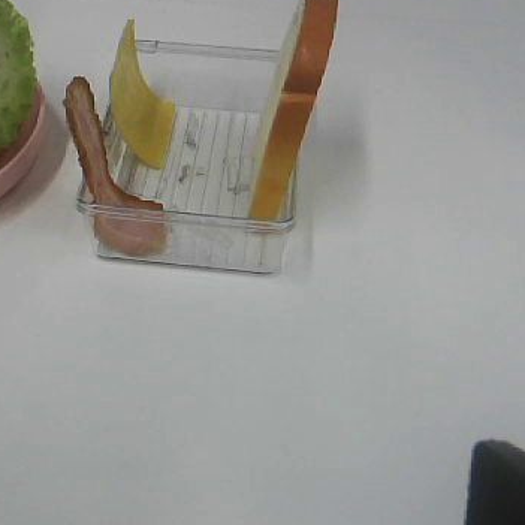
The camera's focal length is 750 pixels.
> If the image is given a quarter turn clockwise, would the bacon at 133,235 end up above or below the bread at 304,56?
Above
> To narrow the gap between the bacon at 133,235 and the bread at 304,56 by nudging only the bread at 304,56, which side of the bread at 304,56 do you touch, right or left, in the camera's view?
Right
